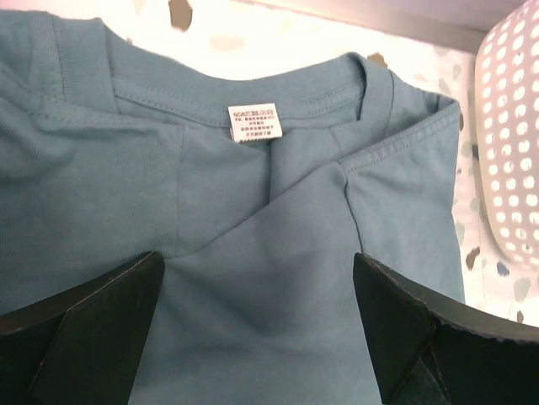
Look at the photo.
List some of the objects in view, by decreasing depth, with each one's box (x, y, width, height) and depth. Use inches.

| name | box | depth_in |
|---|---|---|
| white perforated plastic basket | [475, 0, 64, 267] | 8.4 |
| blue-gray garment | [0, 11, 463, 394] | 6.6 |

